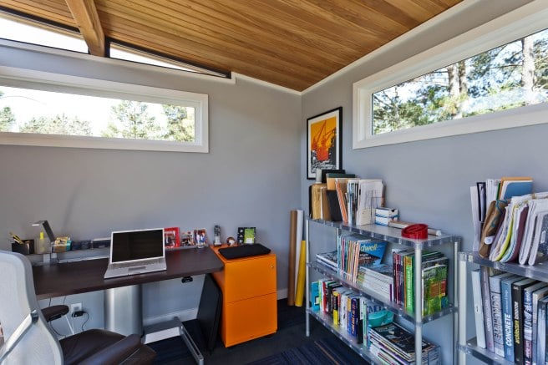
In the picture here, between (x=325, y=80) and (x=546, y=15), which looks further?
(x=325, y=80)

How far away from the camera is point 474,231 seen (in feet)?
5.19

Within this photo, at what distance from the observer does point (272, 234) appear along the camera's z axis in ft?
10.2

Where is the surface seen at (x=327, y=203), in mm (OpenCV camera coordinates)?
(447, 176, 2234)

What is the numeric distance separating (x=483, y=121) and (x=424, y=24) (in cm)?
80

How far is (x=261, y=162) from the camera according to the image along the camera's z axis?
119 inches

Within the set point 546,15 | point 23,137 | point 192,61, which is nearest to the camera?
point 546,15

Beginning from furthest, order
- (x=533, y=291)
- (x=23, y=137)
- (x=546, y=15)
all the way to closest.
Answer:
(x=23, y=137) → (x=546, y=15) → (x=533, y=291)

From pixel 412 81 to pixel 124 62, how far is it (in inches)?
97.9

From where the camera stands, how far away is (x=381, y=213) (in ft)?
6.61

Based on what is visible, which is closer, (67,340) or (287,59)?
(67,340)

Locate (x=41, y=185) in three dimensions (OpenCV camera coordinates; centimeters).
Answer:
(-192, 2, 219)

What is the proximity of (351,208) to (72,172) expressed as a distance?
2353mm

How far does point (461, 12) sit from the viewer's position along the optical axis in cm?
164

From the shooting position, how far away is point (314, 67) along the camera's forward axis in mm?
2584

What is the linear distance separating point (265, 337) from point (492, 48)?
272 centimetres

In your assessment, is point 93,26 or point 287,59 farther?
point 287,59

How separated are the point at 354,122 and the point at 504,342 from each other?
180 cm

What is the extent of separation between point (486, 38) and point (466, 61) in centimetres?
17

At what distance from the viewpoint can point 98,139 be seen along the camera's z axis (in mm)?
2344

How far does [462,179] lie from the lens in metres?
1.66

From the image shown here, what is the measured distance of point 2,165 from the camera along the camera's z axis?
209cm

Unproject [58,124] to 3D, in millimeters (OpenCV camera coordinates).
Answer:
(-1847, -495, 2275)
